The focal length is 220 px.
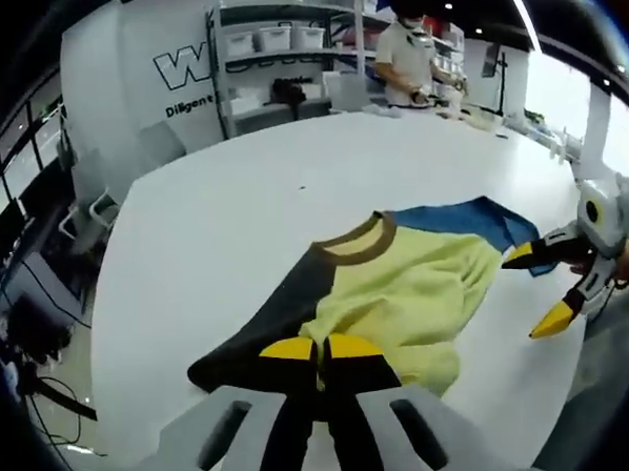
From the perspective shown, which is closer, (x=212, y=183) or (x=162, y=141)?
(x=212, y=183)

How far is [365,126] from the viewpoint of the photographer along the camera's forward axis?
0.807 meters

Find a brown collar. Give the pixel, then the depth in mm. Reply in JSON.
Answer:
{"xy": [357, 241], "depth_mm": 309}

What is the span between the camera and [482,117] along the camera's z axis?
1230 mm

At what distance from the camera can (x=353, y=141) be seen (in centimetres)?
66.0

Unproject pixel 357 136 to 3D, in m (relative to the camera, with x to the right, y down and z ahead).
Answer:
(0.145, -0.343, 0.706)

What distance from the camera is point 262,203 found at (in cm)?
41.3

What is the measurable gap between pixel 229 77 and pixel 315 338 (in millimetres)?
2629

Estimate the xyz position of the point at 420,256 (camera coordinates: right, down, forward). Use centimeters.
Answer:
(13.3, 2.6, 25.7)

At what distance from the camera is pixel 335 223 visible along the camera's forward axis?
1.149ft

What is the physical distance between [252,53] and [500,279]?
213.5 cm

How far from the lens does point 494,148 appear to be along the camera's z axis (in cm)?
66.4

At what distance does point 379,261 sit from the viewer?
28.0 cm

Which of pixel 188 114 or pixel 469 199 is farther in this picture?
pixel 188 114

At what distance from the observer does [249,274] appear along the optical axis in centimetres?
28.5

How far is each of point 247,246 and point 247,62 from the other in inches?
100.31

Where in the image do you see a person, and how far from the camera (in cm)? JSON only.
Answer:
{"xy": [406, 57], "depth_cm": 99.6}

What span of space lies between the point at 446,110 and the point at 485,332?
1651 millimetres

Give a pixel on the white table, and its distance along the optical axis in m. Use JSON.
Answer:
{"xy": [242, 195], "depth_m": 0.449}

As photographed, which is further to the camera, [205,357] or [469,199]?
[469,199]
